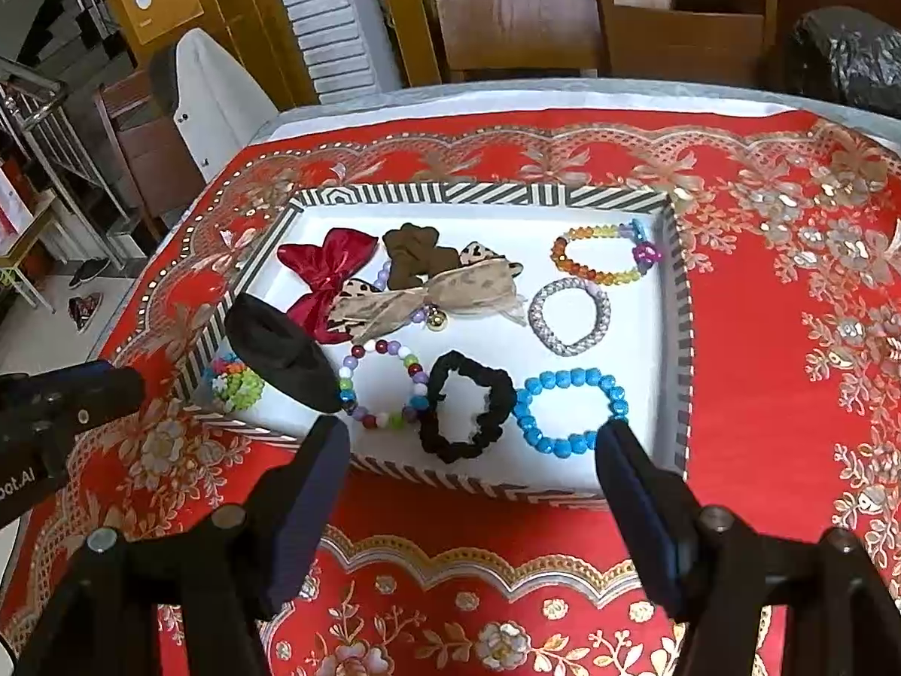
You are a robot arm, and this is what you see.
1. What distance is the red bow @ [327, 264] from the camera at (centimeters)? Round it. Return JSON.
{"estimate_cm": 35}
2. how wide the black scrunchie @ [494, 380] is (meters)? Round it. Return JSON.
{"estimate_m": 0.05}
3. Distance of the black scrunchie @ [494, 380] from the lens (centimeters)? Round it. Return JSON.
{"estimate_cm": 28}
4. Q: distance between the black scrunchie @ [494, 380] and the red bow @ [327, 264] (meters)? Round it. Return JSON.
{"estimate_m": 0.17}
